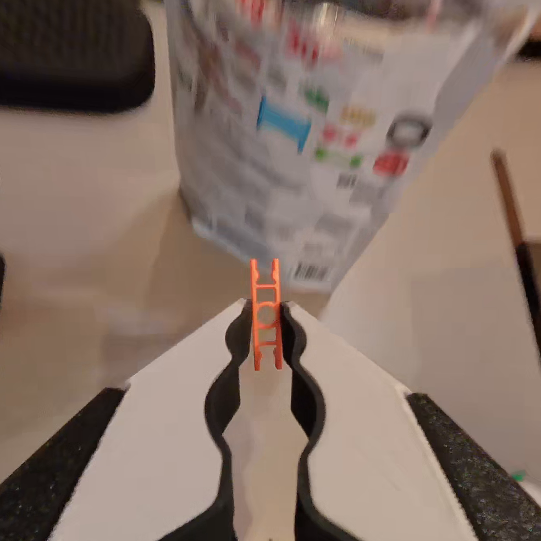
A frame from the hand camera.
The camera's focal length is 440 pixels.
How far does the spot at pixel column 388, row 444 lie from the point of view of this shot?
Around 77 mm.
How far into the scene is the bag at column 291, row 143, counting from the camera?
289 mm or so.
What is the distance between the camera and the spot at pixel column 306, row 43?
I'd estimate 241 mm.
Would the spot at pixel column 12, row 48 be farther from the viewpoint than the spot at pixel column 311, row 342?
yes
